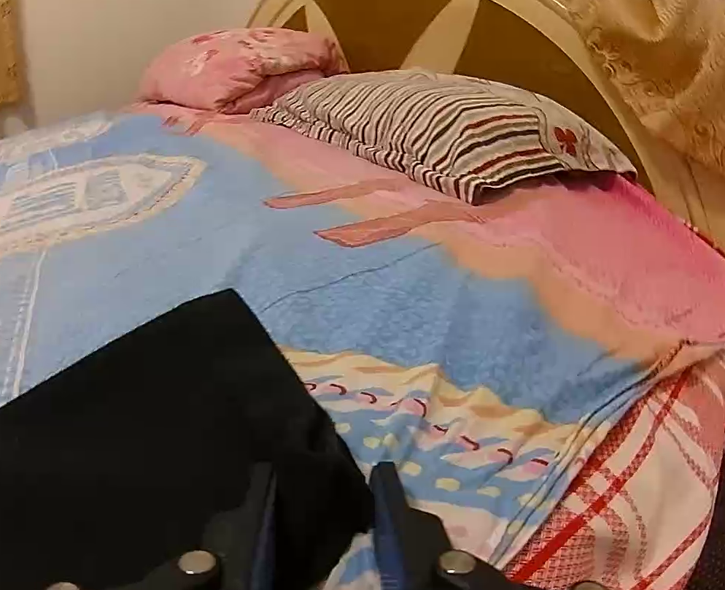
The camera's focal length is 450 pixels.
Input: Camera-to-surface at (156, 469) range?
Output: 0.122 metres.
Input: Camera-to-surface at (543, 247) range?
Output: 0.279 metres.
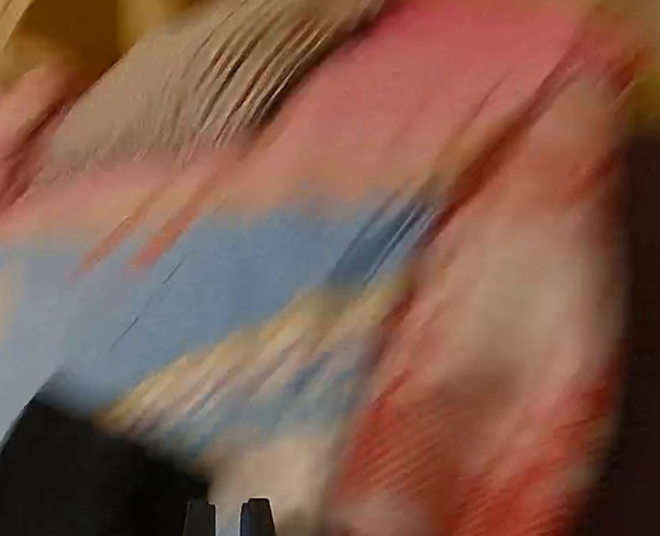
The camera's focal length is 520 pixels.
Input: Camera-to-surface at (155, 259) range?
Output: 0.347 metres.
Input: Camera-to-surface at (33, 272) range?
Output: 0.521 metres.
